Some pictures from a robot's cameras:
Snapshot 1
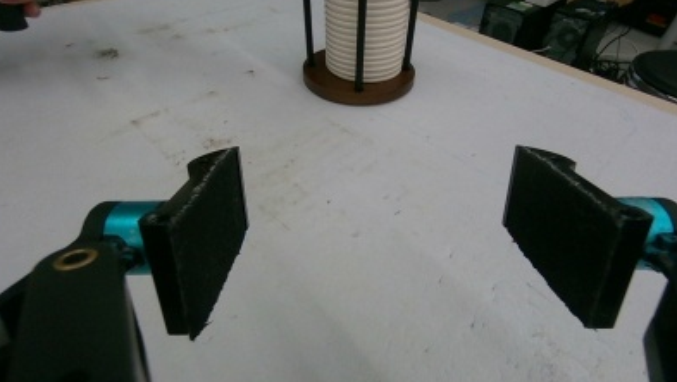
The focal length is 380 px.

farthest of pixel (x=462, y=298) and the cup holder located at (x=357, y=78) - The cup holder located at (x=357, y=78).
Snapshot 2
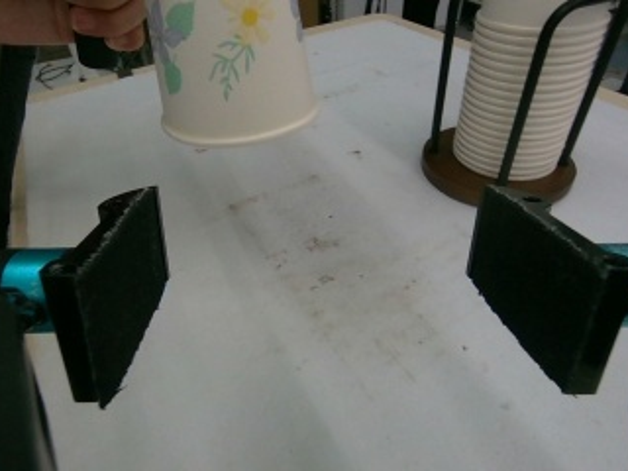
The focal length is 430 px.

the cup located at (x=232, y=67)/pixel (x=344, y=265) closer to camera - The cup located at (x=232, y=67).
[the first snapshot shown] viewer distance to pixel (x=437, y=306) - 7.4 inches.
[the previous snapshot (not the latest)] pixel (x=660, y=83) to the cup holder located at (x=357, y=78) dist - 34.8 inches.
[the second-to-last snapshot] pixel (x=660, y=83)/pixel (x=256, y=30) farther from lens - Pixel (x=660, y=83).
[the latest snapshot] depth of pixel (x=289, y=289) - 9.8 inches.
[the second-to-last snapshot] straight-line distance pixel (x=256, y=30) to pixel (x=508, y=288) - 15.6 inches.
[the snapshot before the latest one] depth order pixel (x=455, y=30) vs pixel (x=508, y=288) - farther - Pixel (x=455, y=30).
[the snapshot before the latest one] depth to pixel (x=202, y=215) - 3.3 inches.
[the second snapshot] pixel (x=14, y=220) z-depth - 12.0 inches.
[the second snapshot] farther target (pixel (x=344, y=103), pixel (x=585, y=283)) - Pixel (x=344, y=103).
